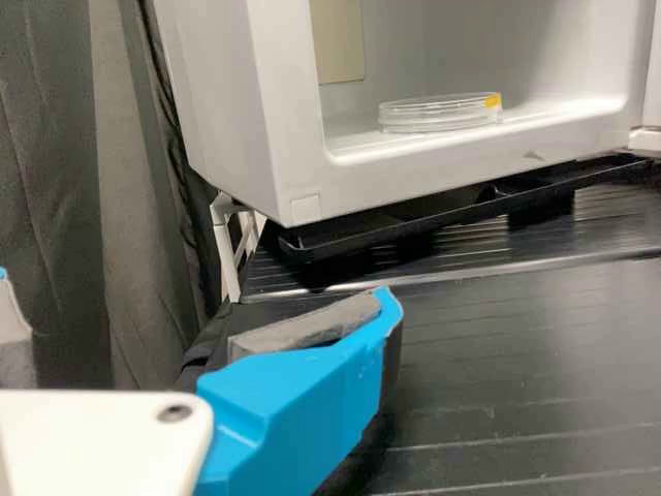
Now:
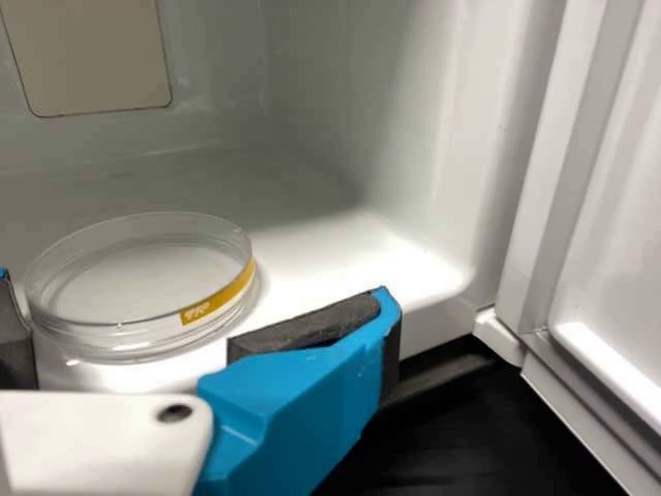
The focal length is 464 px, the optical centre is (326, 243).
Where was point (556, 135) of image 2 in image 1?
out of view
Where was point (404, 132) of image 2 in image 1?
[562, 31]
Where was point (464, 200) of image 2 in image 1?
[616, 52]
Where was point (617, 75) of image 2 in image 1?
out of view
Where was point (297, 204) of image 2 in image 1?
hidden
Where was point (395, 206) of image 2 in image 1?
[556, 85]
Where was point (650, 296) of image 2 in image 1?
out of view
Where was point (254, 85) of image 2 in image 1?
[413, 54]
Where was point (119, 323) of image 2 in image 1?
[446, 110]
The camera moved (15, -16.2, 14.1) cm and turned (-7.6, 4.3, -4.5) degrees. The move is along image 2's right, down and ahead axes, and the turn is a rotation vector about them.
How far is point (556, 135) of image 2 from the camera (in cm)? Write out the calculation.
In image 1: out of view, so can't triangulate
Depth ≈ 17.3 cm
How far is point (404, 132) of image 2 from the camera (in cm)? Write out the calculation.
In image 1: (562, 31)
Lens distortion: small
Without the rotation = (562, 31) rotated by (7.6, -4.3, 4.5) degrees = (553, -20)
Disparity in y = -20 − 132 = -152 px
Pixels from centre = -20 − 243 = -263 px
Depth = (focal length × move down − pixels from centre × move ahead) / disparity = (464 × (-16.2) − (-263) × 14.1) / (-152) = (-7516.8 − (-3708.3)) / (-152) = -3808.5 / (-152) = 25.1 cm
